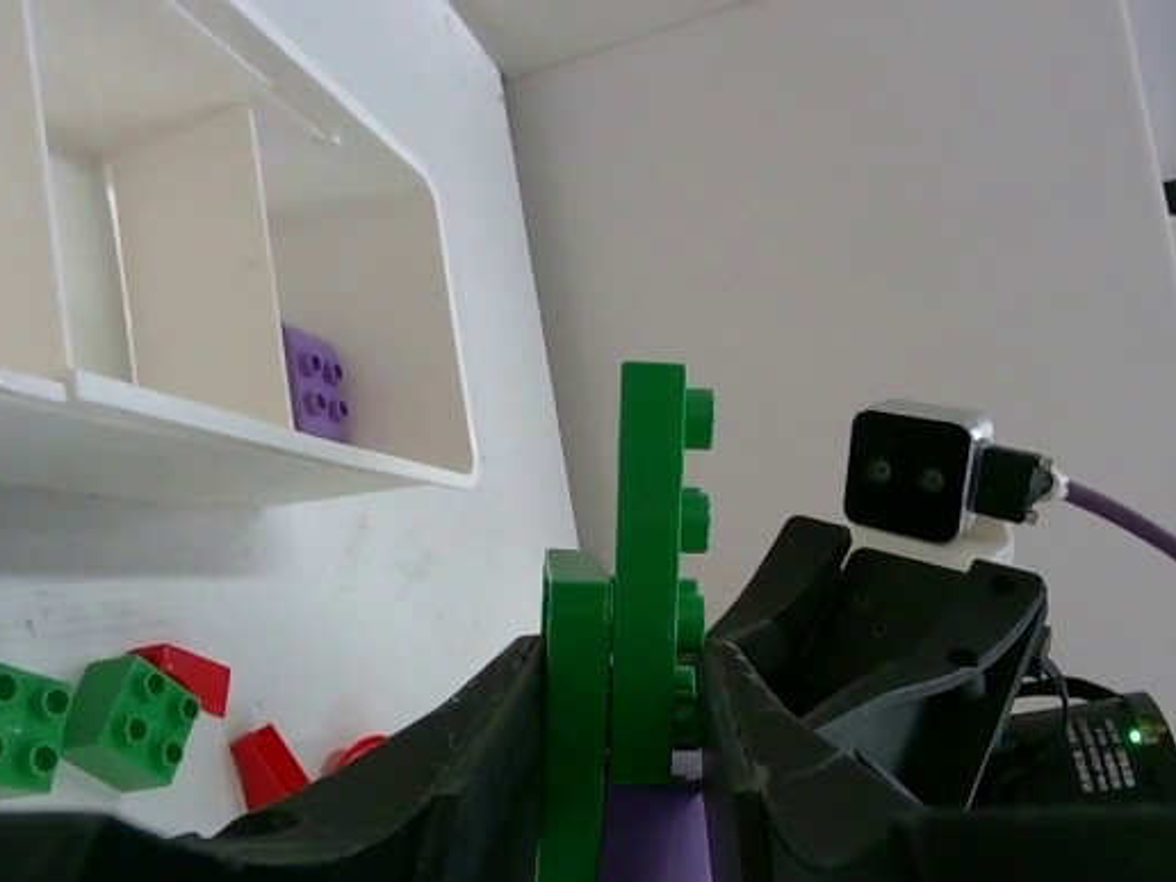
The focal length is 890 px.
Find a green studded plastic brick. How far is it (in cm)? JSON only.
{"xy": [133, 716], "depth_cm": 27.1}
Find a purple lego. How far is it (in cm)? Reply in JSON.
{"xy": [315, 374], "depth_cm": 35.7}
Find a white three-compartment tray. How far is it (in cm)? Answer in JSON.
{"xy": [169, 192], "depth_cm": 31.2}
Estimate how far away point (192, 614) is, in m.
0.331
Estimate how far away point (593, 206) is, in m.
0.848
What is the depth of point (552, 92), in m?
0.860
